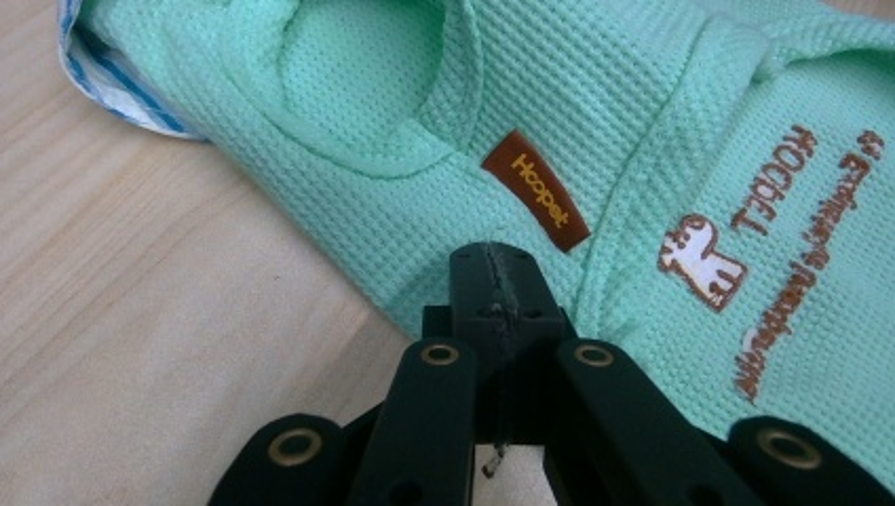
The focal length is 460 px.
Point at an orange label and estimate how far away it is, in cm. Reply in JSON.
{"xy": [513, 163], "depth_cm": 10.9}
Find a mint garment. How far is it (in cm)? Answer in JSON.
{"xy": [699, 110], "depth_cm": 11.4}
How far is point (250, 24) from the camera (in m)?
0.122
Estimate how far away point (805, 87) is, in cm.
14.0
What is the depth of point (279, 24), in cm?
12.7
